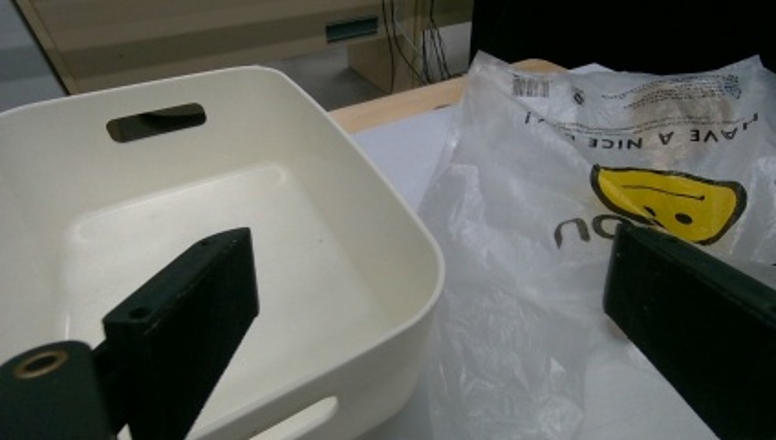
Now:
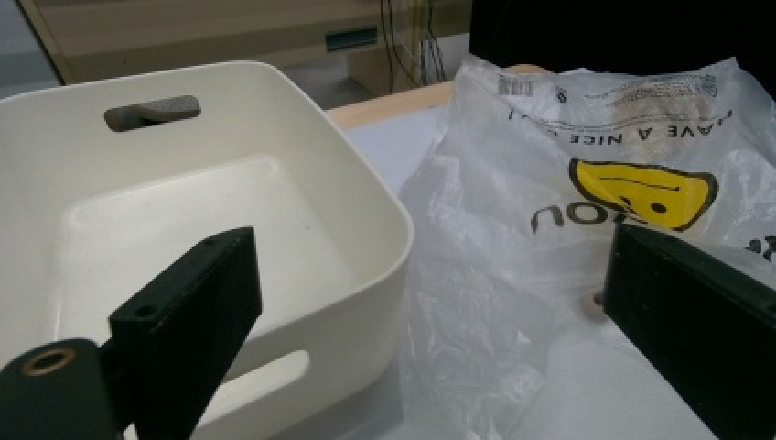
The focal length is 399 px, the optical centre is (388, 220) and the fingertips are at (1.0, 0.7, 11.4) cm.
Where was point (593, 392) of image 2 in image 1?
[628, 422]
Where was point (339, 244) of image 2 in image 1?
[355, 262]
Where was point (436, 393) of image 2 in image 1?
[470, 432]
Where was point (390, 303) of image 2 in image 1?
[419, 339]
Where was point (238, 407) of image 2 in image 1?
out of view
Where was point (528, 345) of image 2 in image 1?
[562, 375]
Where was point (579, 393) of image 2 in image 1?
[611, 420]
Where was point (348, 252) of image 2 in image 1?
[366, 271]
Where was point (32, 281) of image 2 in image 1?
[38, 304]
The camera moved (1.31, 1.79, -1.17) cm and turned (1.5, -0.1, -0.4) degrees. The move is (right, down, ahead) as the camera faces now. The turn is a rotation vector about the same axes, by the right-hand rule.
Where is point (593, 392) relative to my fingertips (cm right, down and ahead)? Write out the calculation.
In image 1: (628, 422)
Lens distortion: small
With the camera's turn undone = (628, 422) rotated by (-1.5, 0.1, 0.4) degrees = (631, 437)
Parallax in y = 437 − 392 = 45 px
Pixels from centre = 437 − 220 = 217 px
Depth = (focal length × move down − pixels from centre × move ahead) ÷ parallax = (399 × 1.79 − 217 × (-1.17)) ÷ 45 = (714.21 − (-253.89)) ÷ 45 = 968.1 ÷ 45 = 21.5 cm
Right of the camera ≈ 11.2 cm
Down from the camera ≈ 9.4 cm
Offset = (right, down, depth) − fingertips = (11.2, 9.4, 21.5) − (1.0, 0.7, 11.4) = (10.2, 8.7, 10.1) cm
Would closing now pinch that exact spot? no
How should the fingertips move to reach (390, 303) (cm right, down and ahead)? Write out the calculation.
In image 1: (419, 339)
Lens distortion: small
With the camera's turn undone = (419, 339) rotated by (-1.5, 0.1, 0.4) degrees = (419, 351)
Parallax in y = 351 − 303 = 48 px
Pixels from centre = 351 − 220 = 131 px
Depth = (focal length × move down − pixels from centre × move ahead) ÷ parallax = (399 × 1.79 − 131 × (-1.17)) ÷ 48 = (714.21 − (-153.27)) ÷ 48 = 867.48 ÷ 48 = 18.1 cm
Right of the camera = (x − centre x) × depth ÷ focal length = (390 − 388) × 18.1 ÷ 399 = 0.1 cm
Down from the camera = (y − centre y) × depth ÷ focal length = (303 − 220) × 18.1 ÷ 399 = 3.8 cm
Offset = (right, down, depth) − fingertips = (0.1, 3.8, 18.1) − (1.0, 0.7, 11.4) = (-0.9, 3.1, 6.7) cm
Would closing now pinch that exact spot? no
